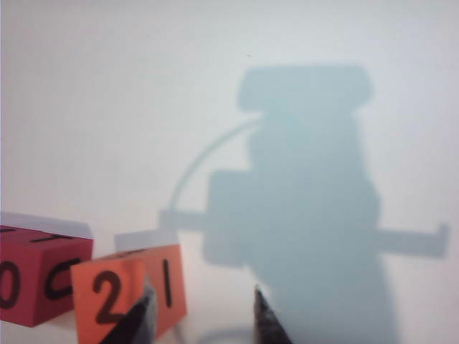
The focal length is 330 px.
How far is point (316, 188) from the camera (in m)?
0.213
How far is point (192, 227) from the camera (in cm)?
23.5
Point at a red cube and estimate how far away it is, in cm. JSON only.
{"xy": [37, 258], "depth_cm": 21.0}
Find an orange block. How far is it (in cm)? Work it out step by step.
Pixel: (107, 283)
Edges: (74, 300), (183, 289)
Apparent size = √((183 - 74)² + (300 - 289)²) = 110 px
Physical size ≈ 6.8 cm
Depth = focal length · physical size / apparent size = 330 · 6.8 / 110 = 20.4 cm
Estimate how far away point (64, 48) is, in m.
0.273
